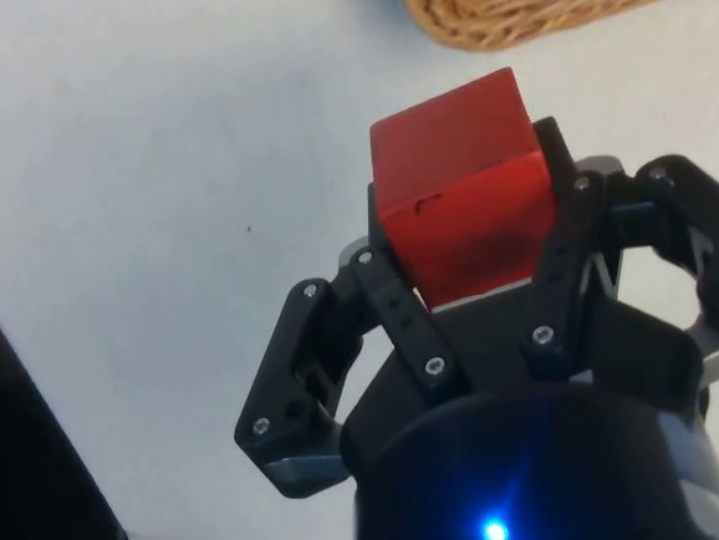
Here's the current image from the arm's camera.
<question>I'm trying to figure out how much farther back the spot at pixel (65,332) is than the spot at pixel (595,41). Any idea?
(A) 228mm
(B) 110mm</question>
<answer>(B) 110mm</answer>
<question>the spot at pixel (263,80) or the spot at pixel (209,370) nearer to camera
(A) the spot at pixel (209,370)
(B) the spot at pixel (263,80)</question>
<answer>(B) the spot at pixel (263,80)</answer>
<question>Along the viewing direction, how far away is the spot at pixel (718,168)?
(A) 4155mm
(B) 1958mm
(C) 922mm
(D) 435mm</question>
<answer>(D) 435mm</answer>
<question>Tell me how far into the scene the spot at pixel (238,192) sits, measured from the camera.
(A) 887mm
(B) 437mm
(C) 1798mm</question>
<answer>(B) 437mm</answer>
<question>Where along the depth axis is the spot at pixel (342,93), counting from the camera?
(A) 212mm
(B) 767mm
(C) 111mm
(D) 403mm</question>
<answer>(D) 403mm</answer>
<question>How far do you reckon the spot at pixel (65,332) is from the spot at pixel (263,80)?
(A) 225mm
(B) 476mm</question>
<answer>(A) 225mm</answer>
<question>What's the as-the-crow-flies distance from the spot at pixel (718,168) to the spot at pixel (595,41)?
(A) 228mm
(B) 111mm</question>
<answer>(B) 111mm</answer>
